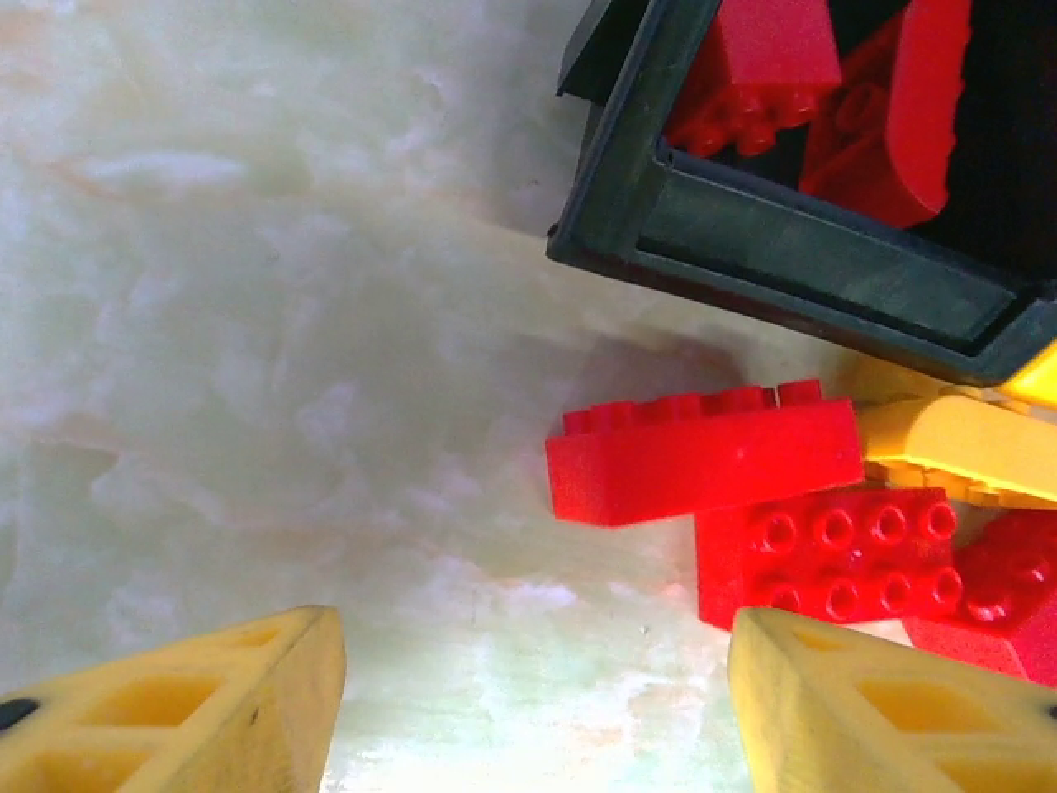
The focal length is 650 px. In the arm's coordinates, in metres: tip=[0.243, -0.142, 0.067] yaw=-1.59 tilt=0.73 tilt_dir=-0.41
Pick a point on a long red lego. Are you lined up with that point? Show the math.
Long red lego: pixel (691, 453)
Spot straight below the gripper: (458, 562)
Error right in the picture ≈ 0.041 m
Error up in the picture ≈ 0.024 m
Picture right, in the arm's axes = (cos(yaw), sin(yaw)) = (cos(-1.59), sin(-1.59)) = (-0.019, -1.000)
Picture up, in the arm's axes = (-sin(yaw), cos(yaw)) = (1.000, -0.019)
Move = error right × picture right + error up × picture up = 0.041 × (-0.019, -1.000) + 0.024 × (1.000, -0.019) = (0.023, -0.041) m
Target = tip + move = (0.243, -0.142) + (0.023, -0.041) = (0.266, -0.183) m
Length of the move = √(0.023² + (-0.041)²) = 0.047 m
Lined up (within 0.02 m)? 0.047 ≥ 0.02, so no
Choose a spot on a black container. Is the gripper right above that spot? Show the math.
Black container: pixel (948, 298)
Spot straight below the gripper: (458, 562)
Error right in the picture ≈ 0.101 m
Error up in the picture ≈ 0.061 m
Picture right, in the arm's axes = (cos(yaw), sin(yaw)) = (cos(-1.59), sin(-1.59)) = (-0.019, -1.000)
Picture up, in the arm's axes = (-sin(yaw), cos(yaw)) = (1.000, -0.019)
Move = error right × picture right + error up × picture up = 0.101 × (-0.019, -1.000) + 0.061 × (1.000, -0.019) = (0.059, -0.102) m
Target = tip + move = (0.243, -0.142) + (0.059, -0.102) = (0.302, -0.244) m
Length of the move = √(0.059² + (-0.102)²) = 0.118 m
Lined up (within 0.02 m)? 0.118 ≥ 0.02, so no
